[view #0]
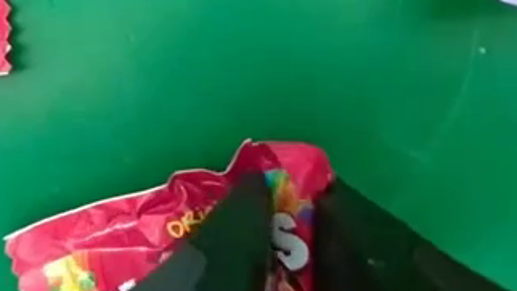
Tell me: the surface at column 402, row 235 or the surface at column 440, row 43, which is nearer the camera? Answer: surface at column 402, row 235
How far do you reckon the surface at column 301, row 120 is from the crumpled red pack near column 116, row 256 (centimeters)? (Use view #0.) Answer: 4
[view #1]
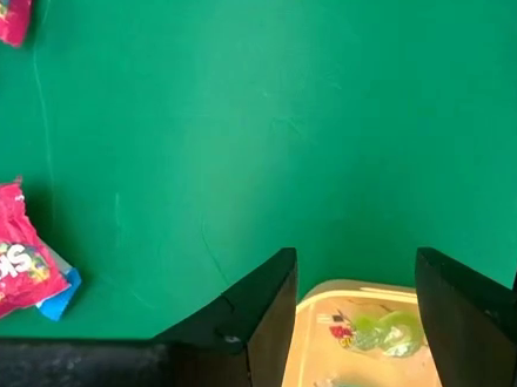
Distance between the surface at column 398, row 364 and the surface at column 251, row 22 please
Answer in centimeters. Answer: 21
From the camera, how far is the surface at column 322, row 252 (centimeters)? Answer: 21
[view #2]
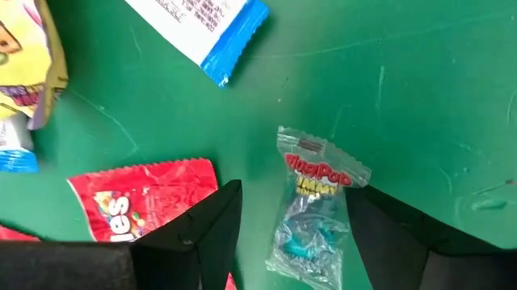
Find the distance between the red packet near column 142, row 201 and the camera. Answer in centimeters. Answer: 13
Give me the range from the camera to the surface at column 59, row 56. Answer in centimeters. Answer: 11
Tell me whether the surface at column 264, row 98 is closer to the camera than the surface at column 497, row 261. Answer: no
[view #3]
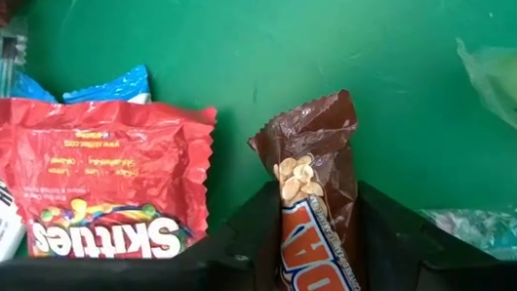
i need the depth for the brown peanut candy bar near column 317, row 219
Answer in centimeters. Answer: 9
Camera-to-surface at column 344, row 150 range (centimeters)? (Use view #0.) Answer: 11
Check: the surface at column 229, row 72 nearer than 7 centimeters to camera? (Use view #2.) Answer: no
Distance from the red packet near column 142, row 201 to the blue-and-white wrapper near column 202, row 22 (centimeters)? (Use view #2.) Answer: 9
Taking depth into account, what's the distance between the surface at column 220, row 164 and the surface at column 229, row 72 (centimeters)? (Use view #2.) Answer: 4
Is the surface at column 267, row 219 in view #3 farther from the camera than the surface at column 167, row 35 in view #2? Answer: no
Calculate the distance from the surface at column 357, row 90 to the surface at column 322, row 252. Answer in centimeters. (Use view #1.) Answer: 9
